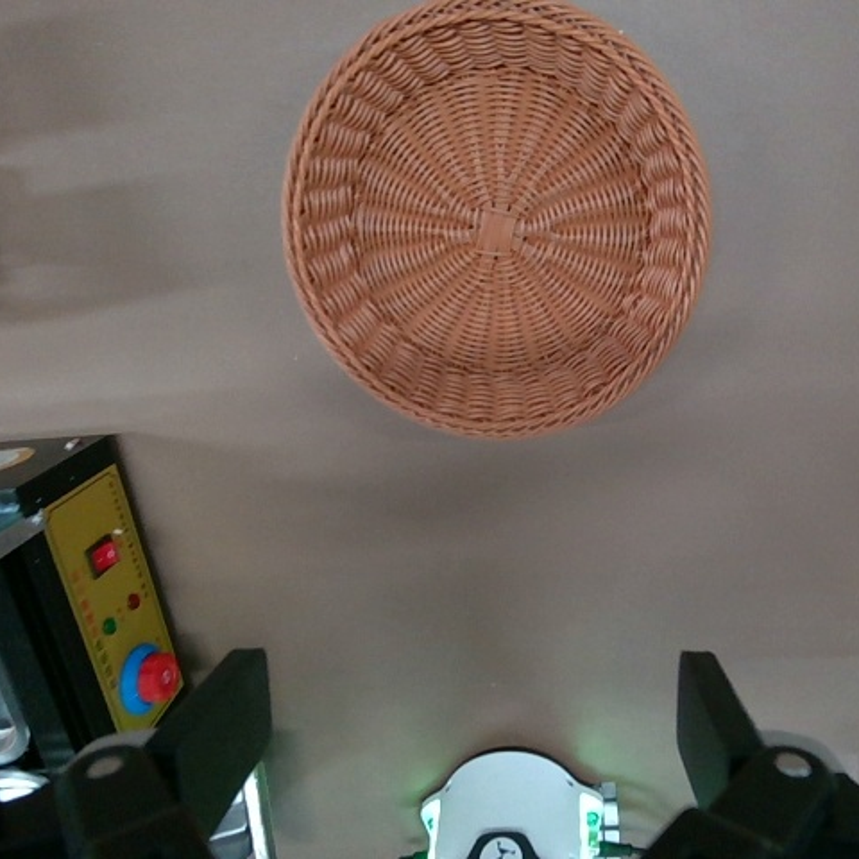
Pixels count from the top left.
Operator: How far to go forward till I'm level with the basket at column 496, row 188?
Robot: ~37.3cm
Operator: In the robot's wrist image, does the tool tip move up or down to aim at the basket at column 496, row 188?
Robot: up
